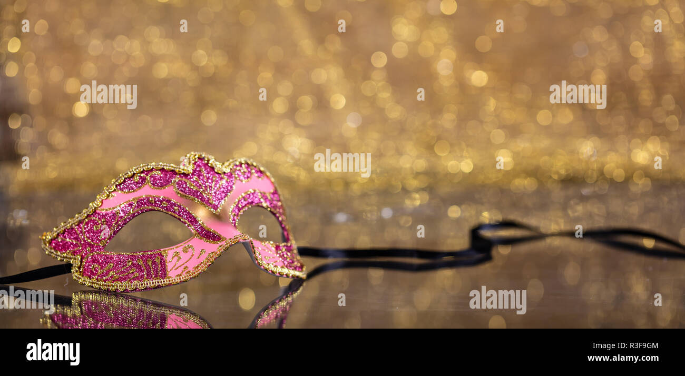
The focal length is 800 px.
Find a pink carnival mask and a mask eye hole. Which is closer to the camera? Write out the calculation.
Pink carnival mask: pixel (177, 204), depth ≈ 46.2 cm
Mask eye hole: pixel (148, 234), depth ≈ 60.9 cm
Compare the depths: 46.2 < 60.9
Answer: pink carnival mask
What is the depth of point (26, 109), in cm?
77.7
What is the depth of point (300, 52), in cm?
77.0
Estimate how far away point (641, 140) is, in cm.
76.2
